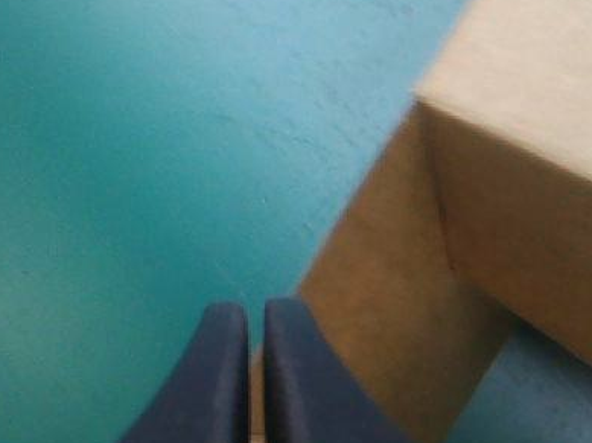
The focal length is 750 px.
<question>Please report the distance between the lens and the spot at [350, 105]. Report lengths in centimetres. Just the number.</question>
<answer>38.7</answer>
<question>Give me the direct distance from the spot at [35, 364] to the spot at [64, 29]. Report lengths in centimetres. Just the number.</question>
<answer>19.3</answer>
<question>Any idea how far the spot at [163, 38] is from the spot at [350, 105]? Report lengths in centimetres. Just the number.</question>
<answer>11.7</answer>
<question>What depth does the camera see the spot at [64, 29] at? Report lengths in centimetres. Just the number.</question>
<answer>43.5</answer>
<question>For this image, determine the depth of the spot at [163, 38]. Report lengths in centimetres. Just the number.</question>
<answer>41.9</answer>
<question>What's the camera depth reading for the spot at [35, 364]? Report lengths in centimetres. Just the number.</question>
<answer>40.1</answer>
